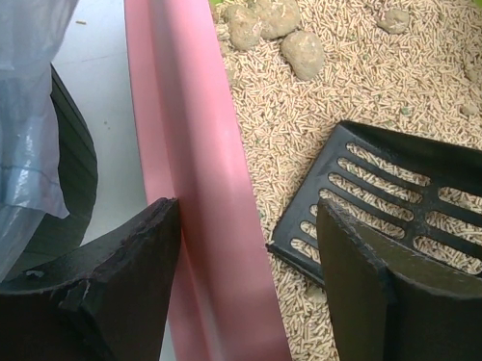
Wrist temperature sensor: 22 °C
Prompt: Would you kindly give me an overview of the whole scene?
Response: A pink rim runs down the middle of the view, with pale, grainy material and several brownish clumps on its right. A black slotted scoop lies on the grains, and a bluish plastic bag hangs on the left. Two dark gripper fingers reach in from the bottom.

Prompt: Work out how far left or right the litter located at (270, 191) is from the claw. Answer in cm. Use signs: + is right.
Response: 1.3

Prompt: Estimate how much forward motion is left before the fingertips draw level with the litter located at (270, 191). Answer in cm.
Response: 5.1

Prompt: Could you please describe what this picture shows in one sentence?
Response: A black slotted scoop rests in a pink-rimmed tray of pale granules with a few clumps, with dark gripper fingers at the bottom of the view.

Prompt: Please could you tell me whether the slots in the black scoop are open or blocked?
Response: They are open.

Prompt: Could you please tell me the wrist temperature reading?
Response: 22 °C

